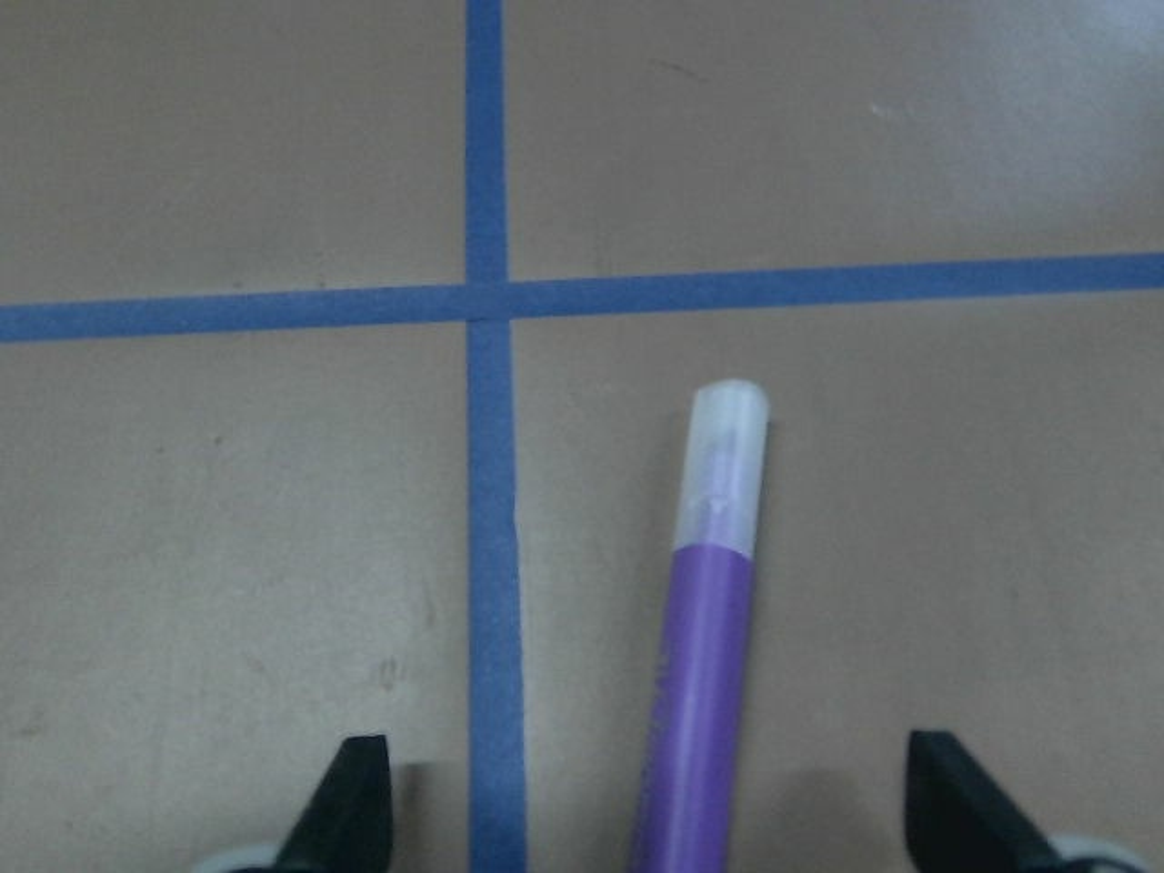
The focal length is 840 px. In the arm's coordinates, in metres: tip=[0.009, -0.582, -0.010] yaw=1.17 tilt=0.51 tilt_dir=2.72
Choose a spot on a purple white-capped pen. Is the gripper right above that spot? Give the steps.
Purple white-capped pen: at (710, 637)
Going straight down, the gripper lands at: (651, 742)
Error right in the picture ≈ 0.010 m
Error up in the picture ≈ 0.017 m
Picture right, in the arm's axes = (cos(yaw), sin(yaw)) = (cos(1.17), sin(1.17)) = (0.390, 0.921)
Picture up, in the arm's axes = (-sin(yaw), cos(yaw)) = (-0.921, 0.390)
Move = error right · picture right + error up · picture up = 0.010 · (0.390, 0.921) + 0.017 · (-0.921, 0.390) = (-0.012, 0.016) m
New position = tip + move = (0.009, -0.582) + (-0.012, 0.016) = (-0.003, -0.566) m
Length of the move = √((-0.012)² + 0.016²) = 0.02000 m
Lined up (within 0.02 m)? 0.02000 ≥ 0.02, so no
